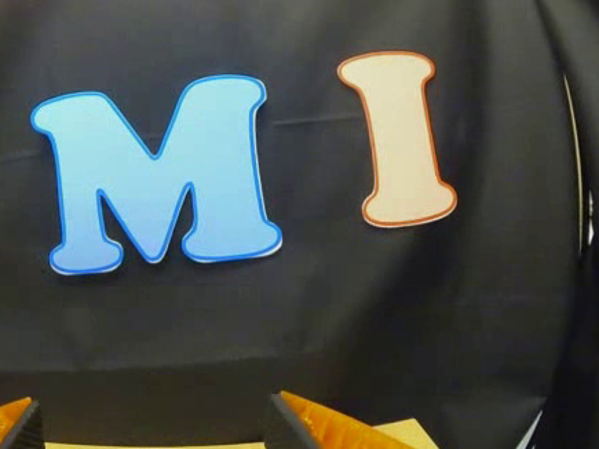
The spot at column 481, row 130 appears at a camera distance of 0.734 metres.
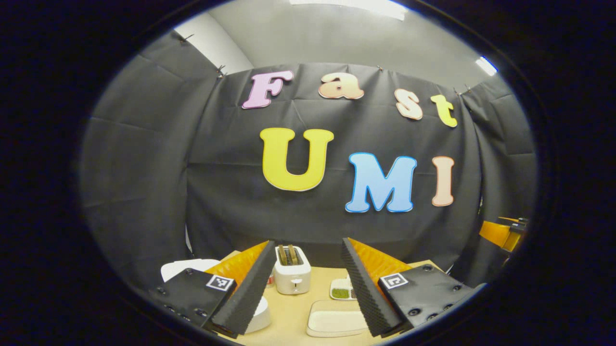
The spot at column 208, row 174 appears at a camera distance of 0.728 metres.
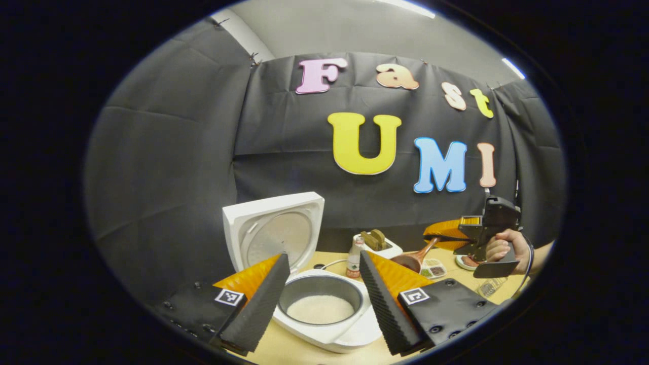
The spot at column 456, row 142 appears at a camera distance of 0.656 metres.
